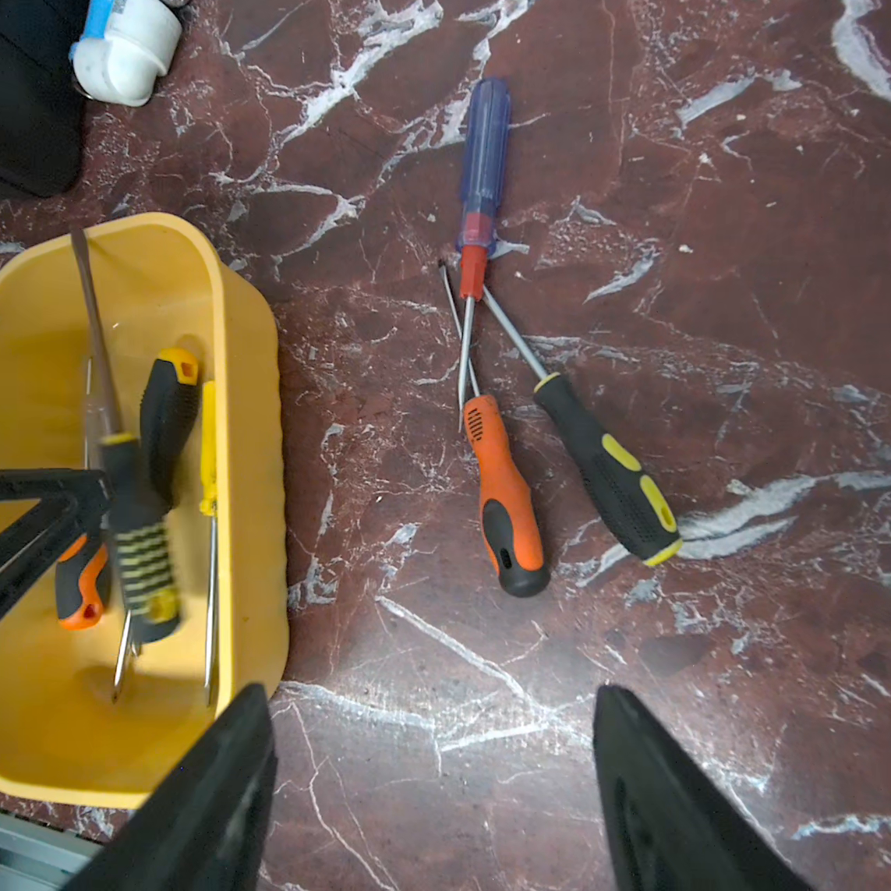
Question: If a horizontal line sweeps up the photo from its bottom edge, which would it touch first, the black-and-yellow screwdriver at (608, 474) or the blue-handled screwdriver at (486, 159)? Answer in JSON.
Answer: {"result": "the black-and-yellow screwdriver"}

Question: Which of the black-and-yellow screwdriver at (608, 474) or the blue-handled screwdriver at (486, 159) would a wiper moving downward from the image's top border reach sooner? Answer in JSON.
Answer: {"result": "the blue-handled screwdriver"}

